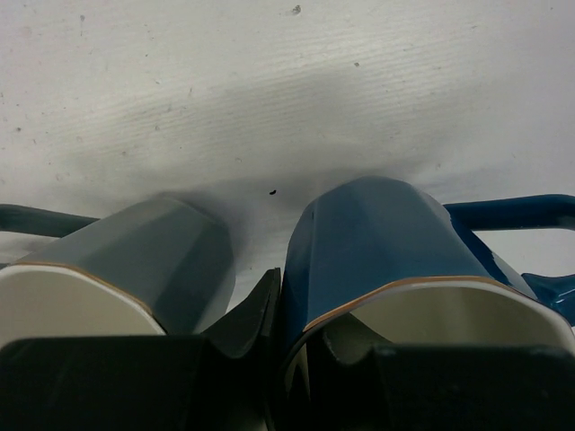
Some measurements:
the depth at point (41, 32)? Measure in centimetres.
Approximately 18.5 centimetres
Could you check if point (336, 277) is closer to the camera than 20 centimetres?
Yes
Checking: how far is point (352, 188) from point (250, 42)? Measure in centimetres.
Approximately 9.1 centimetres
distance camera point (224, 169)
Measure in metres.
Approximately 0.203 metres
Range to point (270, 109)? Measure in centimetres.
Approximately 18.9 centimetres
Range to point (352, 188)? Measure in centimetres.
Approximately 18.6 centimetres
